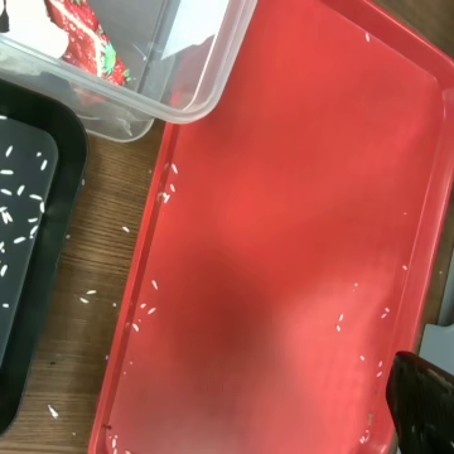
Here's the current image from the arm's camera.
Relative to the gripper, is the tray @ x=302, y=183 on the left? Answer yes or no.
no

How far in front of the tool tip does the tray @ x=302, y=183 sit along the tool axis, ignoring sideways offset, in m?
Roughly 0.243m.

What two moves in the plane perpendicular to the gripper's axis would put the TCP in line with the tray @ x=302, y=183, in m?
0.089m right, 0.041m down.

